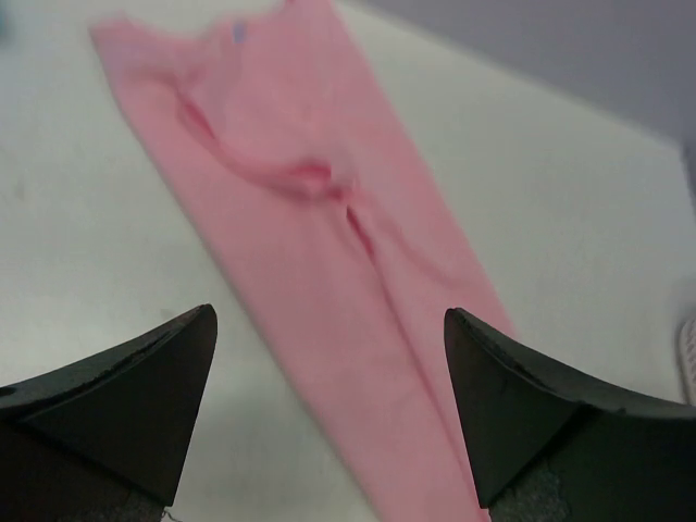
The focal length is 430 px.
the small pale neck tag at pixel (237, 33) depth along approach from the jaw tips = 27.7 centimeters
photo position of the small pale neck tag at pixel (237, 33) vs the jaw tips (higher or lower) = higher
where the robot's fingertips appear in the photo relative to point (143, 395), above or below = above
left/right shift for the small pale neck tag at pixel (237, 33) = 8.6 centimeters left
